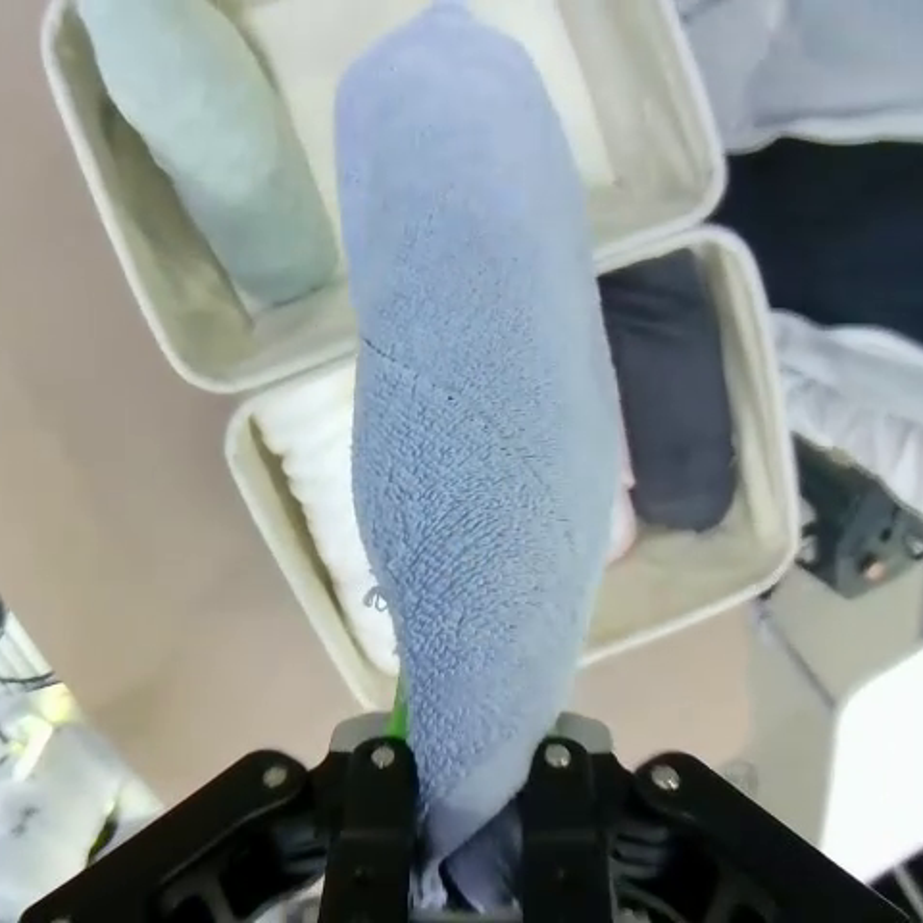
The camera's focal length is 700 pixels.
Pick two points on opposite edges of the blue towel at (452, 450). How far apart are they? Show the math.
True size ≈ 5.5 cm
Endpoints: (354, 456), (619, 442)
Apparent size = √((619 - 354)² + (456 - 442)²) = 265 px
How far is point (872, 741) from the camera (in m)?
0.74
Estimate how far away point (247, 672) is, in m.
0.56
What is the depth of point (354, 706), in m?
0.58
